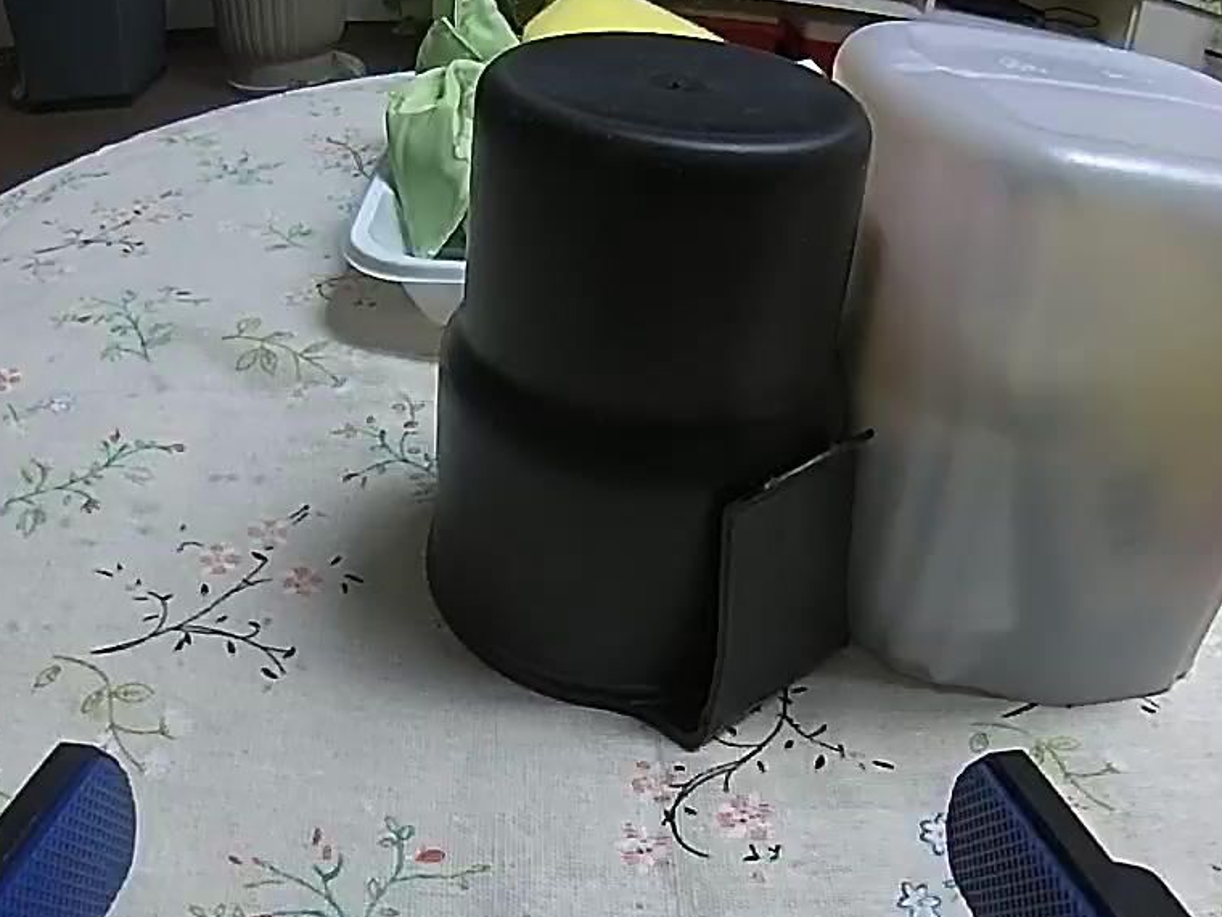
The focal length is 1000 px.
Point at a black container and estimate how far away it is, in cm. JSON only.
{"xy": [645, 460], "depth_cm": 16.6}
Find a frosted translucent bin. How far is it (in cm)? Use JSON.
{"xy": [1110, 272], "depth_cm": 14.3}
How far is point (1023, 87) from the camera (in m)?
0.158
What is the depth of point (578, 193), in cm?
14.6
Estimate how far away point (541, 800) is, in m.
0.182
